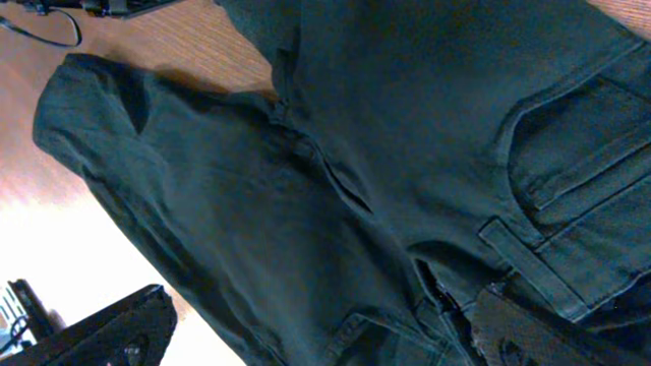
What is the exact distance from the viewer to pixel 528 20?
0.697 ft

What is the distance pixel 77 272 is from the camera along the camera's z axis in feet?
1.632

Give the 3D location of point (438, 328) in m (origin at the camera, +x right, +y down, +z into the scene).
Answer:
(0.085, 0.108, 0.241)

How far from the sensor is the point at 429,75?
0.232 metres

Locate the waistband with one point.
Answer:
[549, 268]

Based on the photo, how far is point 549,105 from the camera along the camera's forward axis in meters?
0.209

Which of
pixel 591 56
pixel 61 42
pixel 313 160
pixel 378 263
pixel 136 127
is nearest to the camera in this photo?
pixel 591 56

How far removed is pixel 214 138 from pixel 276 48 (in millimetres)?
116

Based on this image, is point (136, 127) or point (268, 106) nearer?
point (268, 106)

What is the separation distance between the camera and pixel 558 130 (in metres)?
0.207

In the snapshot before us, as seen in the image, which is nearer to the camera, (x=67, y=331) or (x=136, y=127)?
(x=67, y=331)

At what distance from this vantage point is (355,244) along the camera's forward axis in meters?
0.279

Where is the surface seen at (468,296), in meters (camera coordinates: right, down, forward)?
(0.098, 0.077, 0.221)

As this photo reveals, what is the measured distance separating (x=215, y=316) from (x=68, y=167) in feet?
1.098

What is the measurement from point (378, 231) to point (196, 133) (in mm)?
231

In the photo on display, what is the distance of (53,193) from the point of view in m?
0.541

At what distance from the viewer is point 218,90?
371 millimetres

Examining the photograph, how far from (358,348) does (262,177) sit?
17.7cm
